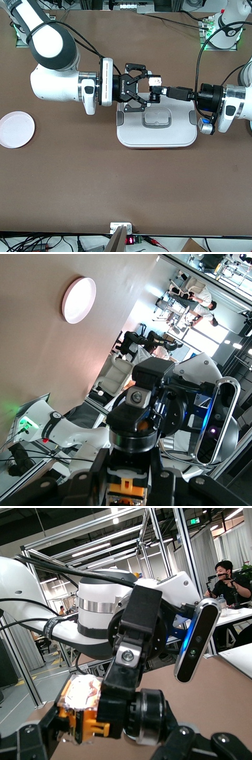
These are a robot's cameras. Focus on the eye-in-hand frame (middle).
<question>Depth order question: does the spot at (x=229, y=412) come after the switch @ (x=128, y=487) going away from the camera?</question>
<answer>Yes.</answer>
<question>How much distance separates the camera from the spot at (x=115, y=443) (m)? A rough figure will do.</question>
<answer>Approximately 0.15 metres.</answer>
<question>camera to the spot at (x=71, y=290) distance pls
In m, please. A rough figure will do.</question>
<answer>Approximately 0.72 metres.</answer>
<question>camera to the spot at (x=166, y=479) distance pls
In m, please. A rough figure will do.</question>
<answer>Approximately 0.11 metres.</answer>
